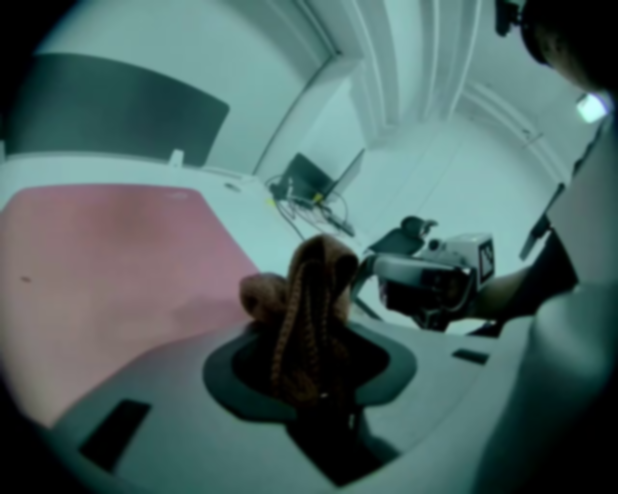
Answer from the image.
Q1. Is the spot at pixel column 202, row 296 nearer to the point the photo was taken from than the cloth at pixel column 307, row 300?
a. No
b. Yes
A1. a

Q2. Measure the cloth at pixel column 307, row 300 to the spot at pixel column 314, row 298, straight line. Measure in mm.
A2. 6 millimeters

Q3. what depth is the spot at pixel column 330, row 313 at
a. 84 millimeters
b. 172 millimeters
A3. a

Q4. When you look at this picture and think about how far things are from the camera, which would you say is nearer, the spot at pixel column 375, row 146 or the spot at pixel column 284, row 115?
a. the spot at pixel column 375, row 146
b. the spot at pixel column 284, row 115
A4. b

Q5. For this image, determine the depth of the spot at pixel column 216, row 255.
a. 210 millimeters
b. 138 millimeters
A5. a

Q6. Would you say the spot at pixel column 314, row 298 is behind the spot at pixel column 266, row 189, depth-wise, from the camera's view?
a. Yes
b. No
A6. b

